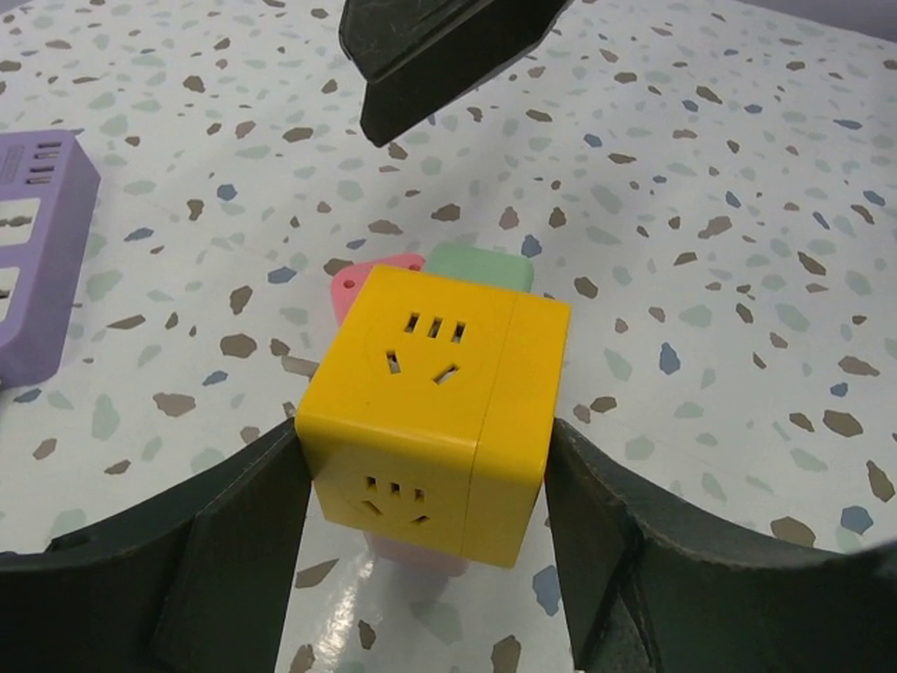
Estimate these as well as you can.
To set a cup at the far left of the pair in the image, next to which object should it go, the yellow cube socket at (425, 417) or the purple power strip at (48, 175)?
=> the purple power strip
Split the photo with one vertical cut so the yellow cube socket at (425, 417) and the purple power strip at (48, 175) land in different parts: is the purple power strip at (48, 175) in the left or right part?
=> left
